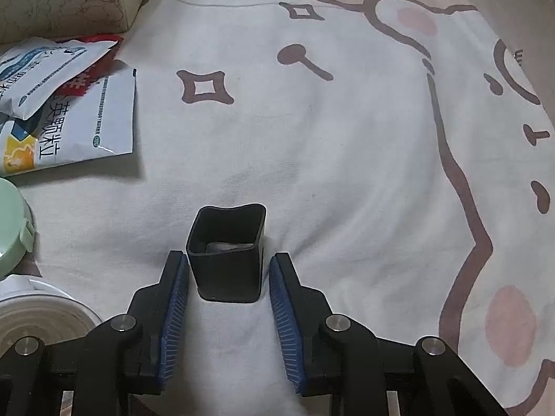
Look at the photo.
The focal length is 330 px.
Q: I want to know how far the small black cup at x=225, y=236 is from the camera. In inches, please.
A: About 4 in.
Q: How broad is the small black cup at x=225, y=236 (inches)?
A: About 1 in.
